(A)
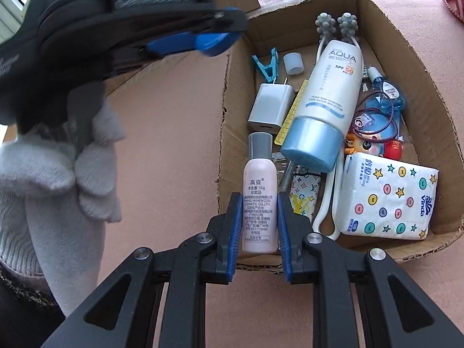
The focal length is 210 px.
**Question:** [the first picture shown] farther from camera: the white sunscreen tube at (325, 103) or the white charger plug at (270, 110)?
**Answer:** The white charger plug.

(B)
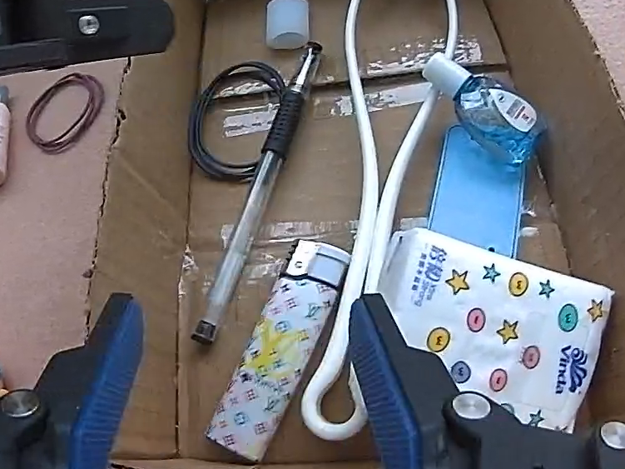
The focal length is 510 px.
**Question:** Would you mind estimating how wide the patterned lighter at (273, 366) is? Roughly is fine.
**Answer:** ~0.02 m.

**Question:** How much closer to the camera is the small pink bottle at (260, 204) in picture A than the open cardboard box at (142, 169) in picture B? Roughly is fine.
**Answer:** 0.08 m.

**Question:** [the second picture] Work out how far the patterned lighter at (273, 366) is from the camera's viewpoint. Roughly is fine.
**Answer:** ~0.17 m.

